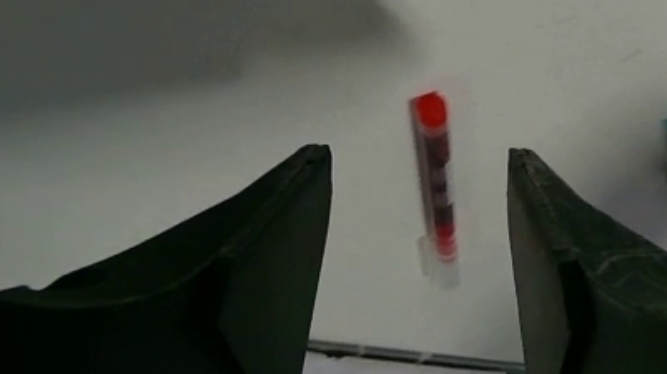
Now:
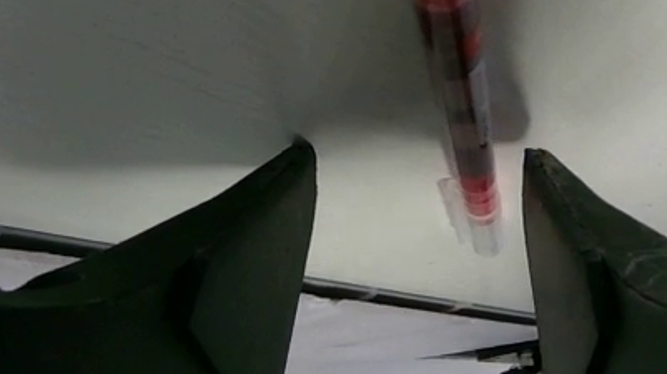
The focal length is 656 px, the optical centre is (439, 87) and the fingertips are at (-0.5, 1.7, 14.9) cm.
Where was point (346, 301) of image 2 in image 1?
[341, 358]
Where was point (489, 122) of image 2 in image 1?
[455, 189]
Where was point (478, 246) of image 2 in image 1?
[444, 284]
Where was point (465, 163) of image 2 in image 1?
[439, 217]
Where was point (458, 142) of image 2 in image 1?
[436, 203]
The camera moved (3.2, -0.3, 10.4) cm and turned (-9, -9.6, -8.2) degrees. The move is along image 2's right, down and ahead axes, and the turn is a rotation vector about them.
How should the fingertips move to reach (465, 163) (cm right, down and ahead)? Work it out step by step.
Match in image 1: (439, 217)
Lens distortion: small
With the camera's turn undone = (439, 217) rotated by (9, 9.6, 8.2) degrees = (538, 120)
Parallax in x = 538 - 465 = 73 px
Pixels from centre = 538 - 439 = 99 px
Depth = (focal length × move right - pixels from centre × move ahead) / parallax = (656 × 3.2 - 99 × 10.4) / 73 = (2099.2 - 1029.6) / 73 = 1069.6 / 73 = 14.7 cm
Right of the camera = (x - centre x) × depth / focal length = (465 - 439) × 14.7 / 656 = 0.6 cm
Down from the camera = (y - centre y) × depth / focal length = (163 - 87) × 14.7 / 656 = 1.7 cm
From the fingertips = (right, down, depth) - fingertips = (0.6, 1.7, 14.7) - (-0.5, 1.7, 14.9) = (1.1, 0.0, -0.2) cm
Would closing now pinch that exact spot? yes
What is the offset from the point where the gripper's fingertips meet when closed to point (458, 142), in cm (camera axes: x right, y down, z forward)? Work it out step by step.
Match in image 1: (436, 203)
Lens distortion: small
With the camera's turn undone = (436, 203) rotated by (9, 9.6, 8.2) degrees = (537, 106)
Parallax in x = 537 - 458 = 79 px
Pixels from centre = 537 - 439 = 98 px
Depth = (focal length × move right - pixels from centre × move ahead) / parallax = (656 × 3.2 - 98 × 10.4) / 79 = (2099.2 - 1019.2) / 79 = 1080 / 79 = 13.7 cm
Right of the camera = (x - centre x) × depth / focal length = (458 - 439) × 13.7 / 656 = 0.4 cm
Down from the camera = (y - centre y) × depth / focal length = (142 - 87) × 13.7 / 656 = 1.1 cm
From the fingertips = (right, down, depth) - fingertips = (0.4, 1.1, 13.7) - (-0.5, 1.7, 14.9) = (0.9, -0.6, -1.2) cm
Would closing now pinch that exact spot? maybe
